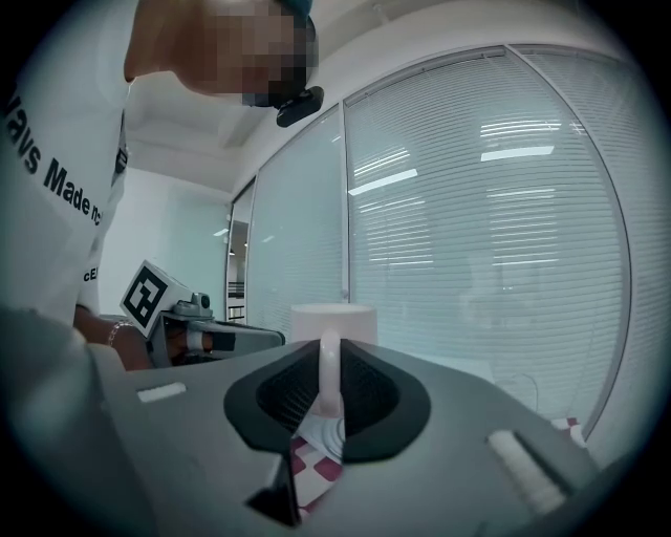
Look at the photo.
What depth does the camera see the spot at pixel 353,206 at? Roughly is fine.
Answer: 0.71 meters.
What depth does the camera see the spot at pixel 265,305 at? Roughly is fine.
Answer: 1.21 meters.
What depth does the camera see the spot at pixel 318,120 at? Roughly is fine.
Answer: 1.01 meters.
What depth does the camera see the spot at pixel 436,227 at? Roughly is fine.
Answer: 0.48 meters.
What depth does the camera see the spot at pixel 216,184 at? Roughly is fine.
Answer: 2.18 meters.
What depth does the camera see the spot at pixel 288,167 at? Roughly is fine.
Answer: 1.17 meters.
